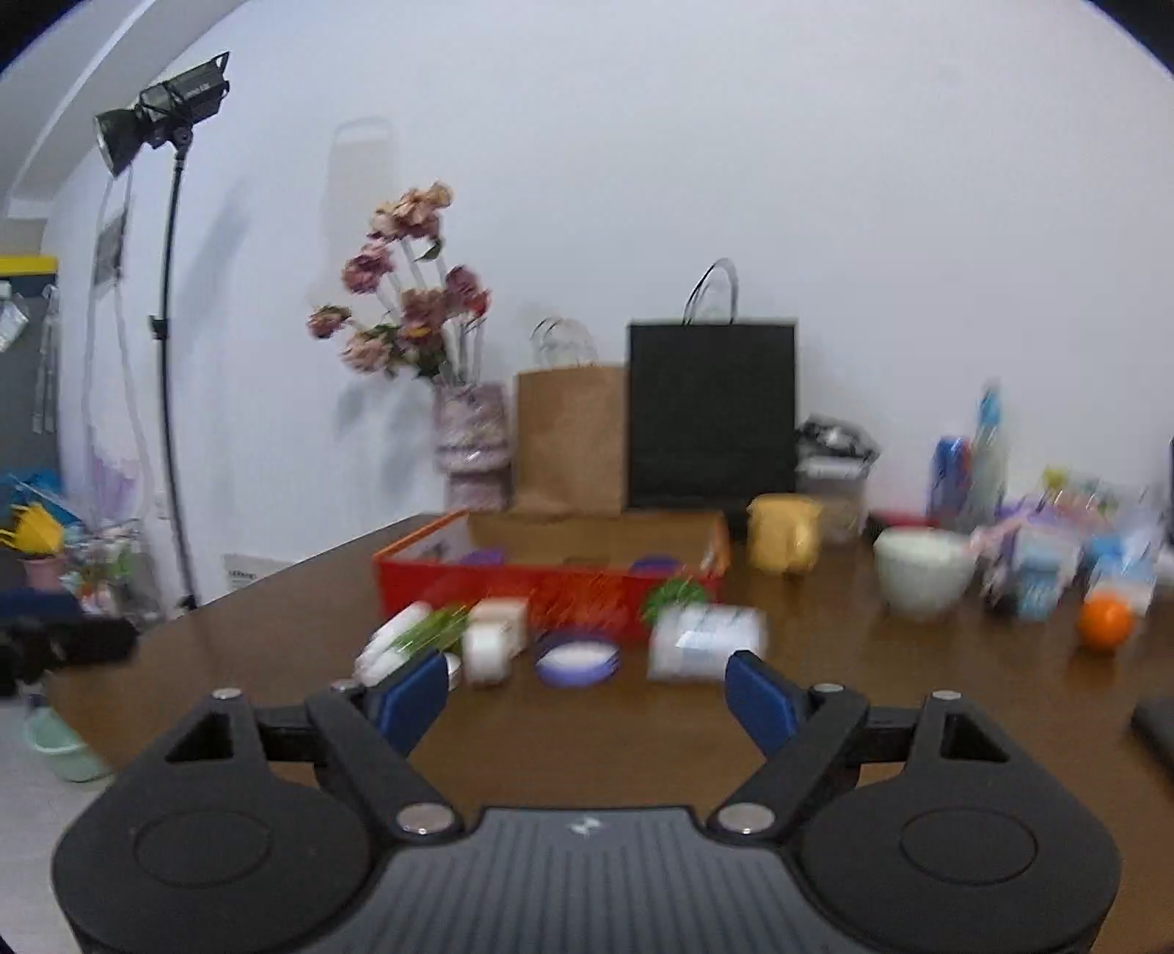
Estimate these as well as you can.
Q: If someone denied that the yellow mug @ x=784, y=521 is farther from the camera than the white tape roll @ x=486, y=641, would they be wrong or right?
A: wrong
Q: If a crop mistakenly cut the white bowl @ x=923, y=568 out of the photo, which half was kept, right or left?
A: left
Q: After trading the spots of the yellow mug and the white tape roll, which way would the white tape roll have moved in the picture, right or left?
A: right
Q: If both were moved onto an empty tray, which would take up more of its surface, the white bowl @ x=923, y=568 or the white tape roll?
A: the white bowl
Q: Could the robot's hand more easily wrap fully around the white bowl @ x=923, y=568 than around the white tape roll?
A: no
